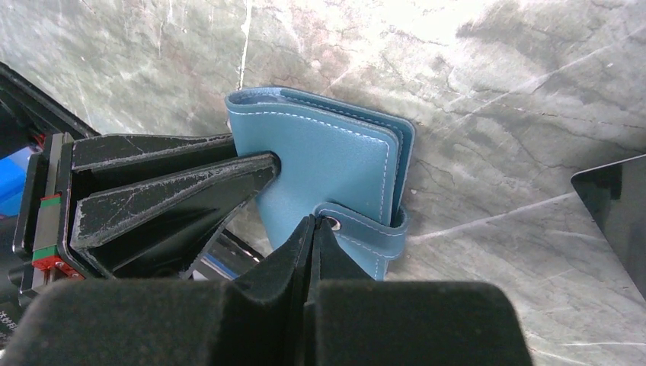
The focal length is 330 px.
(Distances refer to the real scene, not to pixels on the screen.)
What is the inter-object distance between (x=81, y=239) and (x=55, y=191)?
32 millimetres

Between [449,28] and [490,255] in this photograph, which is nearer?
[449,28]

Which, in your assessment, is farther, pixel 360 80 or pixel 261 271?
pixel 360 80

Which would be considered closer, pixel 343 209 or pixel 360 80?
pixel 360 80

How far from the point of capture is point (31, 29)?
0.23 meters

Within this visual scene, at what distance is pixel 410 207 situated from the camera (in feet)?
0.48

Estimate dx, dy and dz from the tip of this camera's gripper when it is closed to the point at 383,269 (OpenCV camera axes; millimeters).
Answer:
(32, 23, 8)

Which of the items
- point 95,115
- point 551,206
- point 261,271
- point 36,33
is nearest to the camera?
point 261,271

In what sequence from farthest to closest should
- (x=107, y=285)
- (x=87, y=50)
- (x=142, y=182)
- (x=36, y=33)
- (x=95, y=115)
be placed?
1. (x=95, y=115)
2. (x=36, y=33)
3. (x=87, y=50)
4. (x=142, y=182)
5. (x=107, y=285)

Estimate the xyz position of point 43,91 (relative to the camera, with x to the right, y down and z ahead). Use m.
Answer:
(-0.248, -0.078, 0.284)

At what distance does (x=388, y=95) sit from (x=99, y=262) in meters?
0.13

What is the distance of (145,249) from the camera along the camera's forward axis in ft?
0.49

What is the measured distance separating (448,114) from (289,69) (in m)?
0.07

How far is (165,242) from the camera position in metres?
0.16

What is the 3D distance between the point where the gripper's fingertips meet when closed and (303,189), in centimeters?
1.8

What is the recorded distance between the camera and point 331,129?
12.8 centimetres

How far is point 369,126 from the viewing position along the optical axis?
0.393 feet

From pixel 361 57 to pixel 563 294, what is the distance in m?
0.12

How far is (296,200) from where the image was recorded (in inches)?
6.53

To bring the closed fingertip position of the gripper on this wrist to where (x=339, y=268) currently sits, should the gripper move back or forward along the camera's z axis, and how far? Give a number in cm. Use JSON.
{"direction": "back", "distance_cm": 6.4}

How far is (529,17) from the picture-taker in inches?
3.31

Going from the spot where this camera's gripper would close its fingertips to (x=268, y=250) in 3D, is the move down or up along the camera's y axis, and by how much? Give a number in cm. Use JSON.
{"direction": "down", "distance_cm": 3.3}

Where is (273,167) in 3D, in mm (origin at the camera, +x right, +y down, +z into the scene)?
(-26, -7, 155)

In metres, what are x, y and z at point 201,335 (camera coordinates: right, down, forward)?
(-0.012, 0.014, 0.030)

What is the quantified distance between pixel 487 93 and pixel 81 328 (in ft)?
0.35

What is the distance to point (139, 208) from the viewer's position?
0.13m

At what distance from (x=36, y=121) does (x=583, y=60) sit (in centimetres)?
41.0
